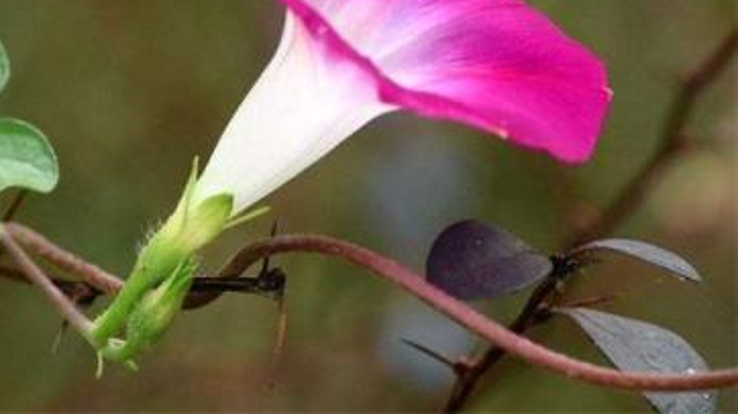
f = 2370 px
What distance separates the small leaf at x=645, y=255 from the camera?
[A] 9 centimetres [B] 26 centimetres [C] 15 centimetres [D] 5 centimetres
[B]
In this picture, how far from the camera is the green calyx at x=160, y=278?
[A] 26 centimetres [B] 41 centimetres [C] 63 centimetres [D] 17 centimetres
[A]
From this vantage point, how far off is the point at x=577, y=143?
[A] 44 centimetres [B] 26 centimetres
[B]
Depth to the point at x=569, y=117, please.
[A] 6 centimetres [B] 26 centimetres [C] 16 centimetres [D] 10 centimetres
[B]
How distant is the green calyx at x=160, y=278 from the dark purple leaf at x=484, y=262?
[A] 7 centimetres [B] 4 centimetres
[B]
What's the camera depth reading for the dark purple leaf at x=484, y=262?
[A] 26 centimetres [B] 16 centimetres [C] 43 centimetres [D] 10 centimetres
[A]
